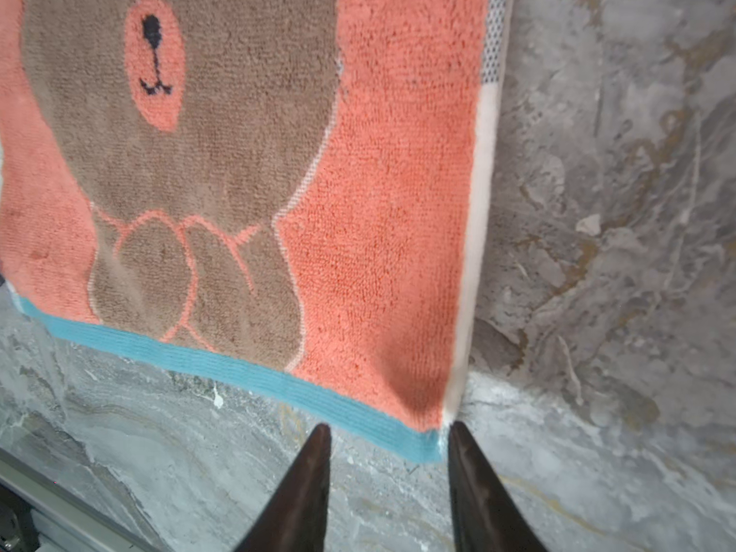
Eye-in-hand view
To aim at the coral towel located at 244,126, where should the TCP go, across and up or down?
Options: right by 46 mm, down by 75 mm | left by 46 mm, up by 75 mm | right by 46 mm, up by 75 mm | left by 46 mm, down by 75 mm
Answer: left by 46 mm, up by 75 mm
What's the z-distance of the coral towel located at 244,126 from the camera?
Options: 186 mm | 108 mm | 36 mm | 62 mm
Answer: 108 mm
